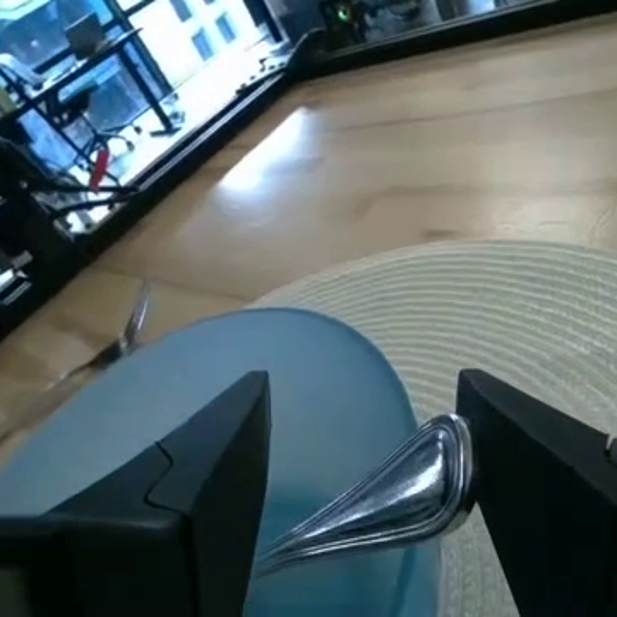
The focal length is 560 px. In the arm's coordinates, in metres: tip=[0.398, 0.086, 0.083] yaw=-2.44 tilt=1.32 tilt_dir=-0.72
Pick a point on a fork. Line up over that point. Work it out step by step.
Fork: pixel (14, 419)
Going straight down, the gripper lands at: (518, 597)
Error right in the picture ≈ -0.294 m
Error up in the picture ≈ 0.175 m
Picture right, in the arm's axes = (cos(yaw), sin(yaw)) = (cos(-2.44), sin(-2.44)) = (-0.764, -0.645)
Picture up, in the arm's axes = (-sin(yaw), cos(yaw)) = (0.645, -0.764)
Move = error right × picture right + error up × picture up = -0.294 × (-0.764, -0.645) + 0.175 × (0.645, -0.764) = (0.337, 0.056) m
Goal = tip + move = (0.398, 0.086) + (0.337, 0.056) = (0.735, 0.142) m
Length of the move = √(0.337² + 0.056²) = 0.342 m
Already lined up (within 0.02 m)? 0.342 ≥ 0.02, so no
